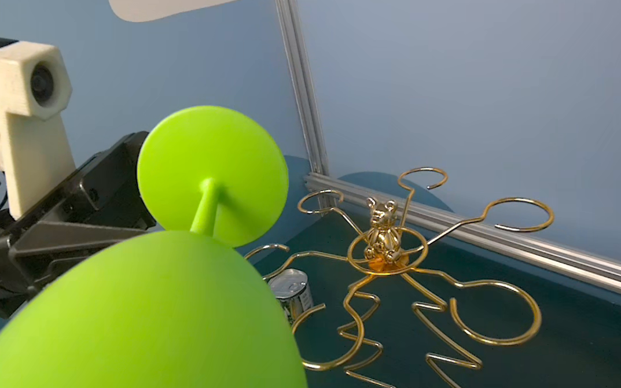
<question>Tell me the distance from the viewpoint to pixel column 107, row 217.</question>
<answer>approx. 23.4 cm</answer>
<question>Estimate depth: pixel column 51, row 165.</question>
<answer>approx. 22.0 cm</answer>
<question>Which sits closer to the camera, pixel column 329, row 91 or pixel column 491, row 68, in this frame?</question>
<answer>pixel column 491, row 68</answer>
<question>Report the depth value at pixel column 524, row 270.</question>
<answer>approx. 67.9 cm</answer>
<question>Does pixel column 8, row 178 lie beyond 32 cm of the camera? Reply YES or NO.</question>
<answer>NO</answer>
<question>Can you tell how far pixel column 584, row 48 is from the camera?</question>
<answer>approx. 50.3 cm</answer>
